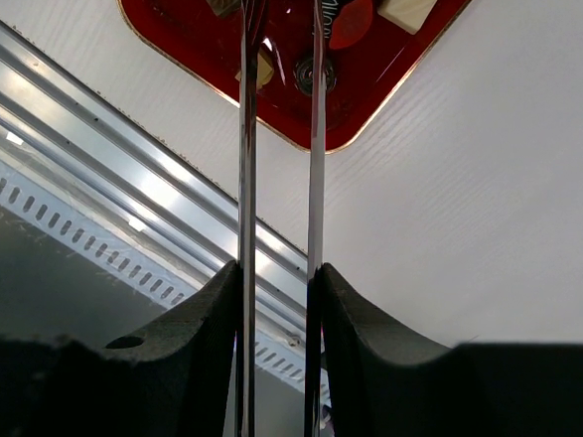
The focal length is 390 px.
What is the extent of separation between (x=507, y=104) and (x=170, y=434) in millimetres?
277

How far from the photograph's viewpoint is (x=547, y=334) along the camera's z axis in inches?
14.11

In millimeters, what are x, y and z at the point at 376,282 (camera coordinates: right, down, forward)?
(73, 55, 335)

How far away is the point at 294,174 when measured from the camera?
28.7cm

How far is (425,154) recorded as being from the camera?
27.6 cm

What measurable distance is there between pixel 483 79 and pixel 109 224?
294 millimetres

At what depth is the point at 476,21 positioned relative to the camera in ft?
0.767

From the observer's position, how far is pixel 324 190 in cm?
28.9

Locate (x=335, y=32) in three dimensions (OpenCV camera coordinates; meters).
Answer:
(0.025, -0.108, 0.226)

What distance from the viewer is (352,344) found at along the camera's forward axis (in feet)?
0.243

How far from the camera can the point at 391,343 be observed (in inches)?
2.87

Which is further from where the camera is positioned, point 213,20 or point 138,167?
point 138,167

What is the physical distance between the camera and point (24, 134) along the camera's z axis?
27.8cm

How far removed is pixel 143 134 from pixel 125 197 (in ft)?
0.180

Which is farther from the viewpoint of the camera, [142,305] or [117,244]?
[142,305]

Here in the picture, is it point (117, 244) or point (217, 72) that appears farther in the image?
point (117, 244)
